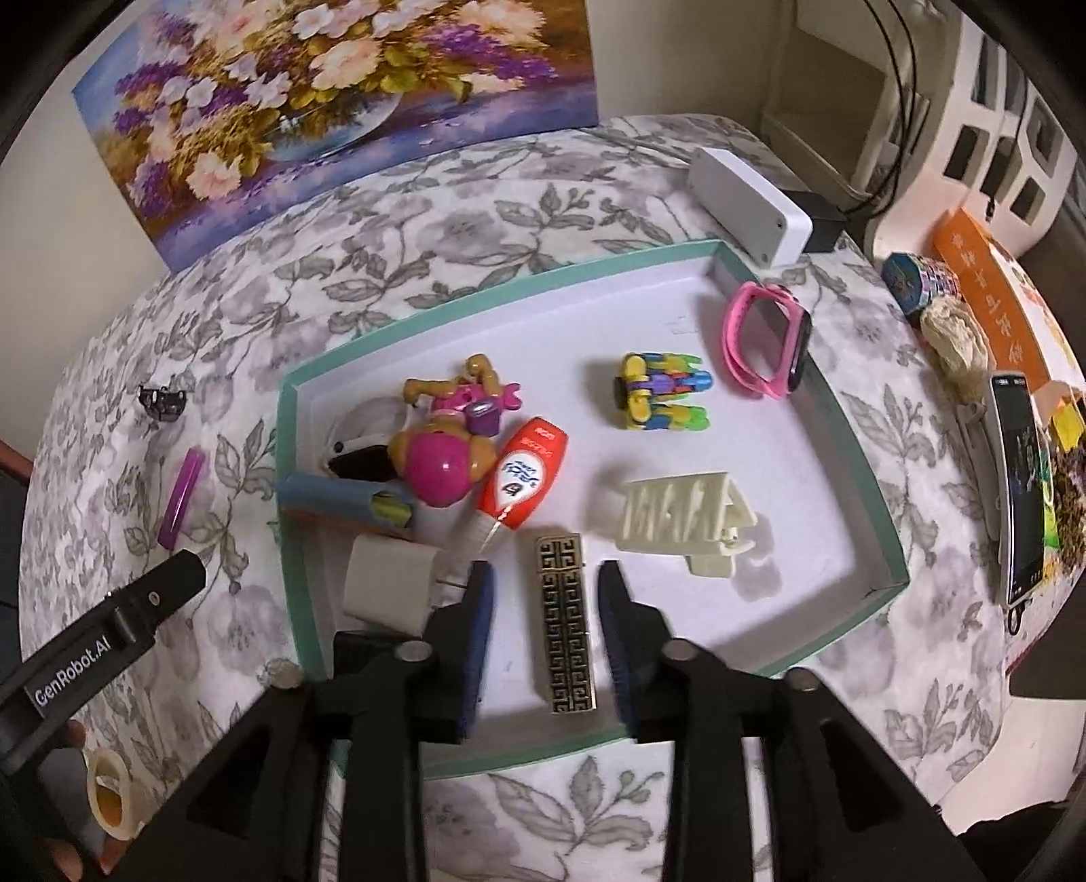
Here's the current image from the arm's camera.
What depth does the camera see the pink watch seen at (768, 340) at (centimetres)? 21.2 cm
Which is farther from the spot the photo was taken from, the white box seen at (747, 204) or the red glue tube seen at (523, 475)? the white box
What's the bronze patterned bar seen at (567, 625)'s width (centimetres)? 1.9 cm
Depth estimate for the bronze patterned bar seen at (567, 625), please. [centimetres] 16.7 cm
